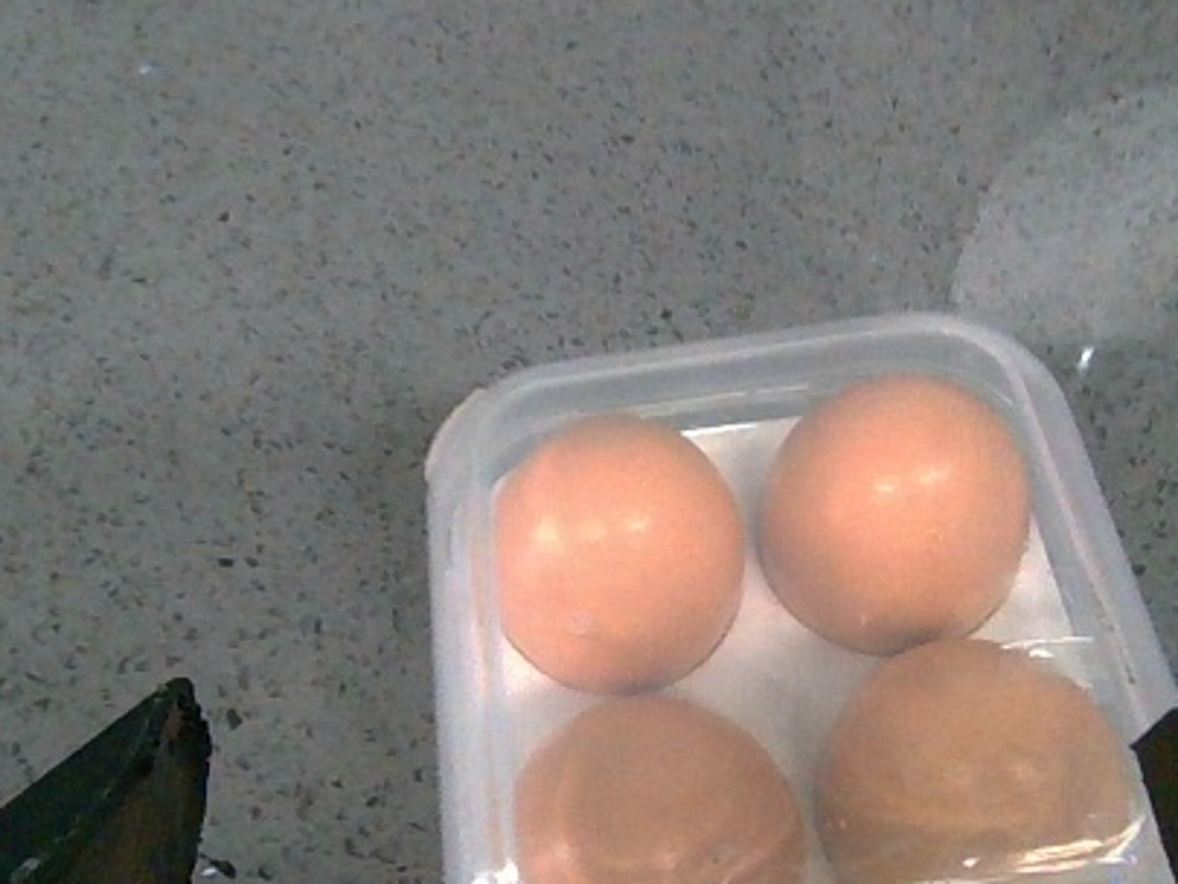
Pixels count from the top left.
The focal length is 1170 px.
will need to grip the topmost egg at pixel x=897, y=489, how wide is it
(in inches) I'd say 1.5 inches.
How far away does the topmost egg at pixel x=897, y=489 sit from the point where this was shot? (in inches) Close to 6.6 inches.
